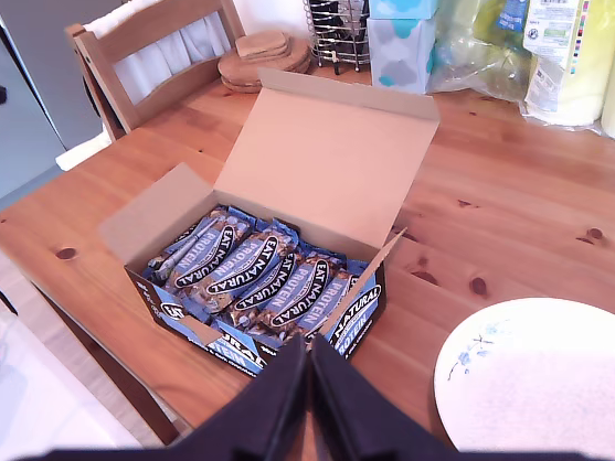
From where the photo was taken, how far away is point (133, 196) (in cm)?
77.4

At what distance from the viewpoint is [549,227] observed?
58.0 centimetres

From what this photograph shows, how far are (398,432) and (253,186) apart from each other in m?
0.50

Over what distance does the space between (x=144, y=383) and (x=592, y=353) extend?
16.99 inches

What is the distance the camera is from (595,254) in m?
0.54

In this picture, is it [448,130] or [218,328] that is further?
[448,130]

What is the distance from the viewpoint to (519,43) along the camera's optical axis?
0.73 meters

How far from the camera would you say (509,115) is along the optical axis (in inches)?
30.29

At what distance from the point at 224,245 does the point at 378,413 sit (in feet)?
1.57

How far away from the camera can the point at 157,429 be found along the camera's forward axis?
48.58 inches

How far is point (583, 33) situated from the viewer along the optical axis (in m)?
0.62

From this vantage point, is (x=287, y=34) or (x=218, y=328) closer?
(x=218, y=328)

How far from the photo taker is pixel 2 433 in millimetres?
491

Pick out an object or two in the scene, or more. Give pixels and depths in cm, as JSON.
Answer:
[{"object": "wooden table", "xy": [491, 208], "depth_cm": 62.0}, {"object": "chair", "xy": [159, 33], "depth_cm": 97.1}, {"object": "white plate", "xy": [541, 375], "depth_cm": 44.2}]

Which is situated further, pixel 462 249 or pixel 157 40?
pixel 157 40

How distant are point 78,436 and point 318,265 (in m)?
0.29

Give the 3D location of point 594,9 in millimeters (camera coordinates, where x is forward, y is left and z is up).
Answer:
(596, -335, 258)

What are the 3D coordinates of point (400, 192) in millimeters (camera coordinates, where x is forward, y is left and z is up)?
(486, -90, 37)
